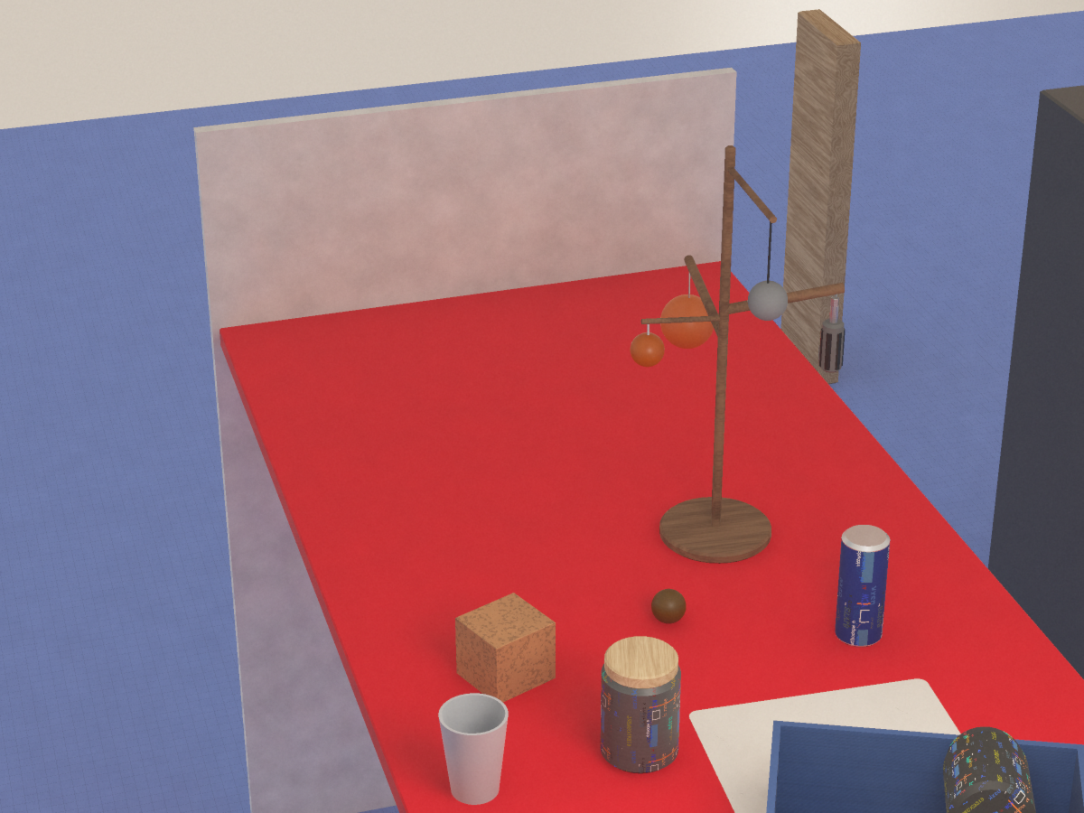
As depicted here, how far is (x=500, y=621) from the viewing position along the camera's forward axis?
2465 millimetres

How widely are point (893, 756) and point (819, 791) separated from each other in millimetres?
86

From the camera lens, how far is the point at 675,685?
7.589 feet

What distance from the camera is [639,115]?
10.761 ft

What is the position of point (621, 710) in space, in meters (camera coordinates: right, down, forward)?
(0.081, 0.309, 2.313)

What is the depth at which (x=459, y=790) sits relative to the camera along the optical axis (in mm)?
2304

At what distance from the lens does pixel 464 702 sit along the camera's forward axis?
7.591ft

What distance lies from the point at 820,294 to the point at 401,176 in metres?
0.82

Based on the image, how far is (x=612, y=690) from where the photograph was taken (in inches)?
90.97

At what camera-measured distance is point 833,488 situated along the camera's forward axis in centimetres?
285.2

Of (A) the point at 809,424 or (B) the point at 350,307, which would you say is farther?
(B) the point at 350,307

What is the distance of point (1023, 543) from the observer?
397.5 cm

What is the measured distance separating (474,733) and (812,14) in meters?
2.85

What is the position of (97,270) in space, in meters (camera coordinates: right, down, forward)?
(-1.084, -0.331, 5.537)

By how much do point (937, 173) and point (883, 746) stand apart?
4.00 metres

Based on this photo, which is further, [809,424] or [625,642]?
[809,424]

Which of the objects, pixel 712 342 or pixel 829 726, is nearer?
pixel 829 726
